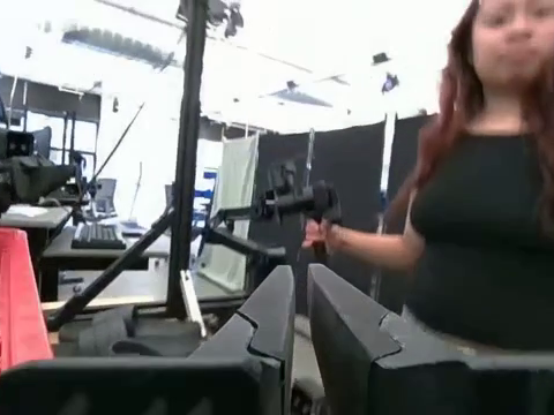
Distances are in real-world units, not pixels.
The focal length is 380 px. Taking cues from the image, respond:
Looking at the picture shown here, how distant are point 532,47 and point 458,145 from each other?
0.206 meters

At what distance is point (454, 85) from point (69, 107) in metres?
5.392

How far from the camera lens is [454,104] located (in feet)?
2.589

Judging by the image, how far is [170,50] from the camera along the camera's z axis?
5327mm

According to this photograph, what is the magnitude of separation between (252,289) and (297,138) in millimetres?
2858

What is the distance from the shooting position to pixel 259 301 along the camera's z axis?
0.260 ft

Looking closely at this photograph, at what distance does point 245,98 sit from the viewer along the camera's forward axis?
4.906 metres

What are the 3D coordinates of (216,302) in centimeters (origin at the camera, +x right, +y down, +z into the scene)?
(-15.2, 23.7, 92.3)

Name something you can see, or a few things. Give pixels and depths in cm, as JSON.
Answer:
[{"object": "person", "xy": [519, 197], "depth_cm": 66.1}]

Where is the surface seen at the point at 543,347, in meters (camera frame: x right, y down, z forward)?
(0.443, 0.234, 0.631)

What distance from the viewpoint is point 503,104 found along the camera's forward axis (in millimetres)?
748

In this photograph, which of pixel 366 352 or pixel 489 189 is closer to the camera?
pixel 366 352

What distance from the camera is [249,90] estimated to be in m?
4.916

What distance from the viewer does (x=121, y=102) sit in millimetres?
5113

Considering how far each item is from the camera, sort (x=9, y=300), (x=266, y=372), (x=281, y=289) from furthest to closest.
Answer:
(x=9, y=300) > (x=281, y=289) > (x=266, y=372)

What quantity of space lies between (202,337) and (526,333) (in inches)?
22.29

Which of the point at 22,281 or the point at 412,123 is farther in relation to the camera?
the point at 412,123

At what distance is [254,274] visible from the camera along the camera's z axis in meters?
0.980
